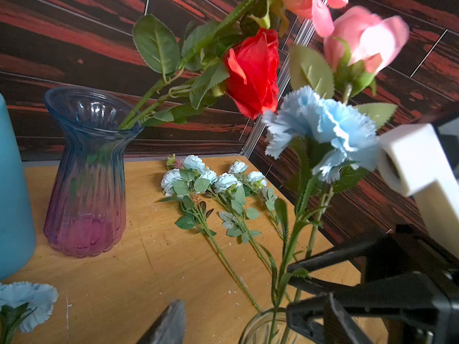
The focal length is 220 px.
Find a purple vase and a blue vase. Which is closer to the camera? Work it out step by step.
Purple vase: at (86, 211), depth ≈ 29.2 cm
Blue vase: at (3, 231), depth ≈ 23.6 cm
Depths: 23.6 < 29.2
Closer: blue vase
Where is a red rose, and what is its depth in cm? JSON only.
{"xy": [253, 59], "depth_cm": 17.2}
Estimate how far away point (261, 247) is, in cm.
53.7
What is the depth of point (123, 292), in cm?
32.5
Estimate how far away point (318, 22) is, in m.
0.14
